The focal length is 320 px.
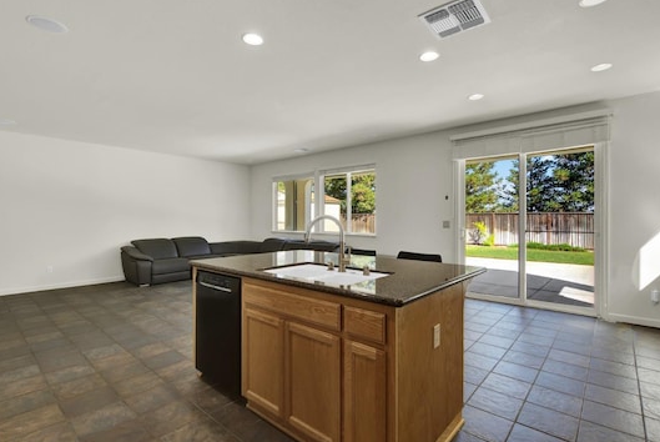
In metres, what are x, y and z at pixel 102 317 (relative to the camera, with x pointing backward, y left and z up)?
(-4.07, 2.81, -1.20)

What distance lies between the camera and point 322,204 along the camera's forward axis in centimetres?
681

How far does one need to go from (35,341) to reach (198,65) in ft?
10.5

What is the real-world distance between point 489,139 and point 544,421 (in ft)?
11.8

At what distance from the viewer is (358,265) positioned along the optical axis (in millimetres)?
2264

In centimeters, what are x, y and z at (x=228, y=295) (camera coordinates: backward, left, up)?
(-223, 69, -51)

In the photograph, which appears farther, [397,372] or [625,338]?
[625,338]

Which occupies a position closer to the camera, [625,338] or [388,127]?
[625,338]

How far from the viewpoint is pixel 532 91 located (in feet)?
11.4

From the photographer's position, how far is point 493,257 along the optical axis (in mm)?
4777

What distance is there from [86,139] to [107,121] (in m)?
1.45

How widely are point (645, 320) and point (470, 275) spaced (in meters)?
3.34

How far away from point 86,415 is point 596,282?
5.16 m

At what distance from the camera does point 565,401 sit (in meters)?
2.19

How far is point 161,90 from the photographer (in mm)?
3524

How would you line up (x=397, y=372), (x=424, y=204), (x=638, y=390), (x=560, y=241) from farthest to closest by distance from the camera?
(x=424, y=204) > (x=560, y=241) > (x=638, y=390) > (x=397, y=372)

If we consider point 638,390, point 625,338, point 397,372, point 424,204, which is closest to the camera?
point 397,372

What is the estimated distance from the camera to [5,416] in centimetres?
209

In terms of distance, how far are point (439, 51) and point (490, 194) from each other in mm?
2732

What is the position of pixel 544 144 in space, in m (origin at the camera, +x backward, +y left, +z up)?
(-4.12, -2.76, 0.99)

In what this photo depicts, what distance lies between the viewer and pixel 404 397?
1.43 m

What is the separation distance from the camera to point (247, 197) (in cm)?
861

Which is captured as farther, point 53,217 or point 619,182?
point 53,217
